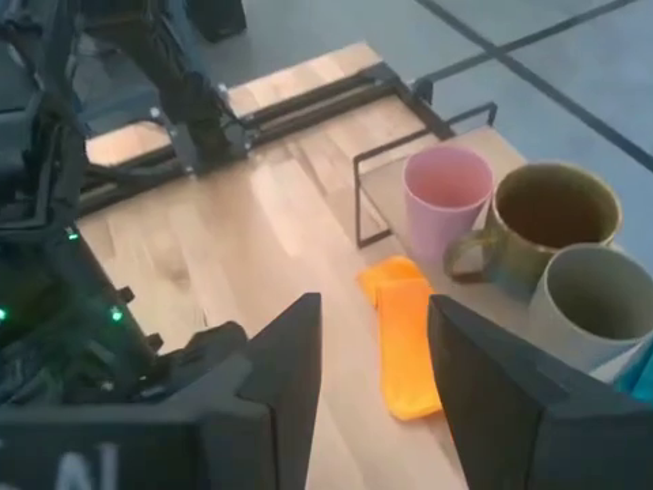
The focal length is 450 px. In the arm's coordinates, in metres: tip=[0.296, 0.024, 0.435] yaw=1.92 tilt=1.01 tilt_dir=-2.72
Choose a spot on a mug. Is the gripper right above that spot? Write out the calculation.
Mug: at (554, 211)
Going straight down, the gripper lands: below the picture
Error right in the picture ~ 0.164 m
Error up in the picture ~ 0.226 m
Picture right, in the arm's axes = (cos(yaw), sin(yaw)) = (cos(1.92), sin(1.92)) = (-0.342, 0.940)
Picture up, in the arm's axes = (-sin(yaw), cos(yaw)) = (-0.940, -0.342)
Move = error right * picture right + error up * picture up = 0.164 * (-0.342, 0.940) + 0.226 * (-0.940, -0.342) = (-0.269, 0.077) m
New position = tip + move = (0.296, 0.024) + (-0.269, 0.077) = (0.027, 0.101) m
Distance to move = sqrt((-0.269)**2 + 0.077**2) = 0.280 m
Lined up (within 0.02 m)? 0.280 >= 0.02, so no
